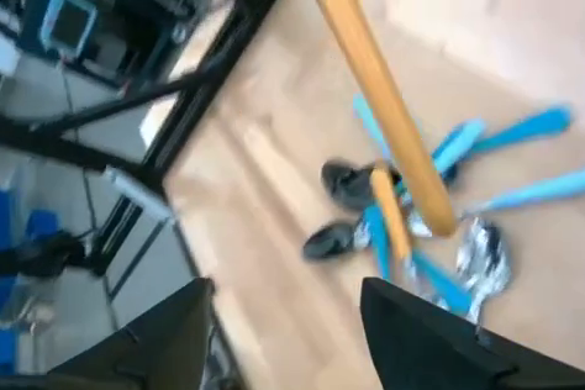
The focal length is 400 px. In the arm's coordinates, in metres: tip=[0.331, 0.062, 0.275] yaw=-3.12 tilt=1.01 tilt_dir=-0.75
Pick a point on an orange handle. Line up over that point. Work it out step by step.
Orange handle: at (380, 177)
Spot straight below the gripper: (555, 322)
Gap right in the image ~ -0.113 m
Gap up in the image ~ 0.141 m
Image right, in the arm's axes = (cos(yaw), sin(yaw)) = (cos(-3.12), sin(-3.12)) = (-1.000, -0.022)
Image up, in the arm's axes = (-sin(yaw), cos(yaw)) = (0.022, -1.000)
Move = gap right * image right + gap up * image up = -0.113 * (-1.000, -0.022) + 0.141 * (0.022, -1.000) = (0.116, -0.139) m
Goal = tip + move = (0.331, 0.062) + (0.116, -0.139) = (0.447, -0.077) m
Distance to move = sqrt(0.116**2 + (-0.139)**2) = 0.181 m
Lined up already (within 0.02 m)? 0.181 >= 0.02, so no
